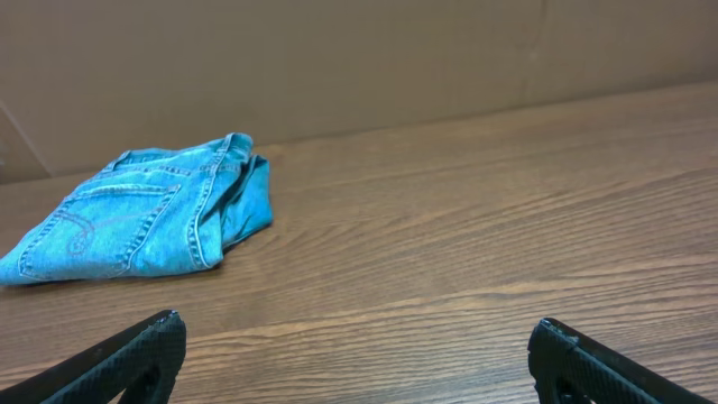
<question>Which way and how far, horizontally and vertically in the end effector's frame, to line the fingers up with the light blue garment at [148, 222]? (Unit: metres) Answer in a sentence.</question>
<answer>In the gripper frame, pointing the fingers straight at the light blue garment at [148, 222] calls for a shift of 0.221 m left and 0.113 m down.</answer>
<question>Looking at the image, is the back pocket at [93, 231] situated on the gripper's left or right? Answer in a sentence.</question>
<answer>In this image, the back pocket at [93, 231] sits on the gripper's left.</answer>
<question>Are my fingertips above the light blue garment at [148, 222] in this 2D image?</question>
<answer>No.</answer>
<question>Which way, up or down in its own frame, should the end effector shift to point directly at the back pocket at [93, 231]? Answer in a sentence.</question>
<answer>In the tool frame, the vertical direction toward the back pocket at [93, 231] is down.</answer>
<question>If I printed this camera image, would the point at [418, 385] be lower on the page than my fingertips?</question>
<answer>Yes.</answer>
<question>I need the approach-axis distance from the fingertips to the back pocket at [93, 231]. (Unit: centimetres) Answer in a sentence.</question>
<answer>To be level with the back pocket at [93, 231], the gripper must still advance 24.7 cm.</answer>
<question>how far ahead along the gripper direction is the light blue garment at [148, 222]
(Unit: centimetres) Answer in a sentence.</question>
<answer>The fingertips would draw level with the light blue garment at [148, 222] after a forward move of 25.9 cm.</answer>
